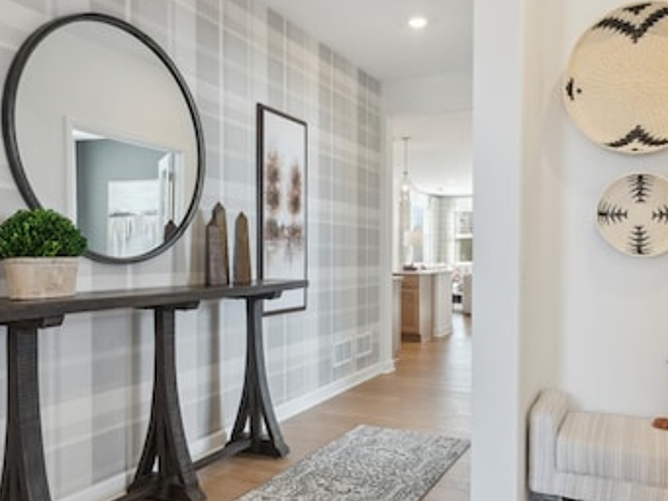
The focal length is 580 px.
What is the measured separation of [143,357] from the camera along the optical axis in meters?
2.85

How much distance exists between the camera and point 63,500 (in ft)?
8.06

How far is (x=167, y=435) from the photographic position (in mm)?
2647

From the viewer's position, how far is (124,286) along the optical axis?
2.74m

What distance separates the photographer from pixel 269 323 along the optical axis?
3896 mm

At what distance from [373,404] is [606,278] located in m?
2.27

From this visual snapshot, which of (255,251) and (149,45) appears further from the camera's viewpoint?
(255,251)

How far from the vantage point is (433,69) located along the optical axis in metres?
5.05

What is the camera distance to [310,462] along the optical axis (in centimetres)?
308

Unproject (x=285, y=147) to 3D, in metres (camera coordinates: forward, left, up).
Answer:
(3.97, 0.32, 0.69)

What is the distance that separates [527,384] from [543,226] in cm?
71

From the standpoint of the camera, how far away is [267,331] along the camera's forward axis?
3.86 meters

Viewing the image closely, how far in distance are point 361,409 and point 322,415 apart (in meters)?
0.30

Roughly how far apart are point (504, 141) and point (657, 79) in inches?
29.9

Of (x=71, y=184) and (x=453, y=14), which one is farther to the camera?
(x=453, y=14)

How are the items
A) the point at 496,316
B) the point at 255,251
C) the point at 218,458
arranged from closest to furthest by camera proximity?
the point at 496,316 < the point at 218,458 < the point at 255,251

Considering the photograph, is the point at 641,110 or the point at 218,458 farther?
the point at 218,458

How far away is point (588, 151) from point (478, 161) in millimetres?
641

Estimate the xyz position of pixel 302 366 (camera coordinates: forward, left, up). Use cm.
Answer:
(422, 22, -85)

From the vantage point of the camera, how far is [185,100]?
3.07 meters

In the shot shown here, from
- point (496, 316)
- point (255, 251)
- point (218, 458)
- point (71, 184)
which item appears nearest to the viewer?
point (496, 316)

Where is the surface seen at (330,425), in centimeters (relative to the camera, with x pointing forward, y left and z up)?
(376, 2, -114)

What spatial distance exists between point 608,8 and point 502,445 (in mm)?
1857
